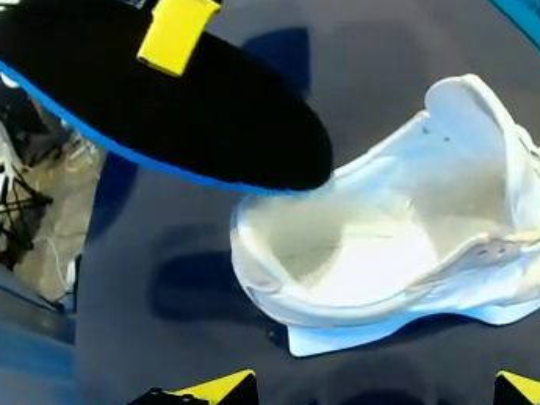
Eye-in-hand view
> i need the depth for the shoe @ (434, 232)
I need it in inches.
7.4 inches.
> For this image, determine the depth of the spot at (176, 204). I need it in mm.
338 millimeters.
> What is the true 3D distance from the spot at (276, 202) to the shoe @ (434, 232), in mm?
102 millimeters.
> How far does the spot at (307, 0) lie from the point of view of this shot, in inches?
21.2 inches.
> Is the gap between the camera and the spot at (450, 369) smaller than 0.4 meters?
Yes.
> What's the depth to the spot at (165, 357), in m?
0.255 meters.
